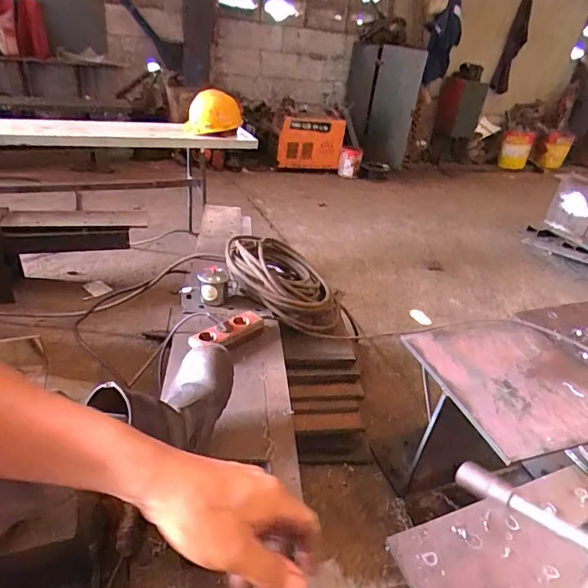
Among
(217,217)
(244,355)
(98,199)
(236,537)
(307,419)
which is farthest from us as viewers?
(98,199)

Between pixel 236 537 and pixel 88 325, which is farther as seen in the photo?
pixel 88 325

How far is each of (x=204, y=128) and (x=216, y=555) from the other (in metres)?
2.258

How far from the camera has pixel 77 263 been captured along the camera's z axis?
81.10 inches

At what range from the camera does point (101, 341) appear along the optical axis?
65.13 inches

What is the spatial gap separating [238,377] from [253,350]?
0.130m

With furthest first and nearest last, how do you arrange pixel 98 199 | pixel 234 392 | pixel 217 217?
pixel 98 199 > pixel 217 217 > pixel 234 392

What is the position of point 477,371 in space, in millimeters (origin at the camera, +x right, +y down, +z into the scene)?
(426, 180, 1021)

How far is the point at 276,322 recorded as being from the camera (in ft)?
3.888

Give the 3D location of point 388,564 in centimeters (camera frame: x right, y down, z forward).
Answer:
(22.1, 63.4, 103.3)

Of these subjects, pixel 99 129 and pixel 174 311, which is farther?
pixel 99 129

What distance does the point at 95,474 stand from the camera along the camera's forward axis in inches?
11.75

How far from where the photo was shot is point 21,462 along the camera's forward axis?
0.965 feet

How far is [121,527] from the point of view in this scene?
0.932m

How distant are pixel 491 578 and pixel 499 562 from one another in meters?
0.032

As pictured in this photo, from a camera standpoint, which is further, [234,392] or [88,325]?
[88,325]

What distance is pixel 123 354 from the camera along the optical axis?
1.644 m

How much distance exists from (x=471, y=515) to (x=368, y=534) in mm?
447

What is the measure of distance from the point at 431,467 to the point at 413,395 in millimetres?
391

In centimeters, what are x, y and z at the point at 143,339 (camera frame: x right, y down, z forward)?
(-56.2, 16.9, 164.2)

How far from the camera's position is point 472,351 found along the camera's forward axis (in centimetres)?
108.3

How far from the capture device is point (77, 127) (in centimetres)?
222.4

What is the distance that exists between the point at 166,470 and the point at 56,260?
2082mm
